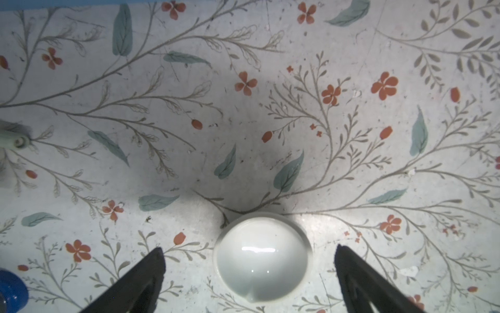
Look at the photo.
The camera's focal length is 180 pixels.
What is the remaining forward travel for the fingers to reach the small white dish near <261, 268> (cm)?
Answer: 2.5 centimetres
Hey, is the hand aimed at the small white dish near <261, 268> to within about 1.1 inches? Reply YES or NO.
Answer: NO
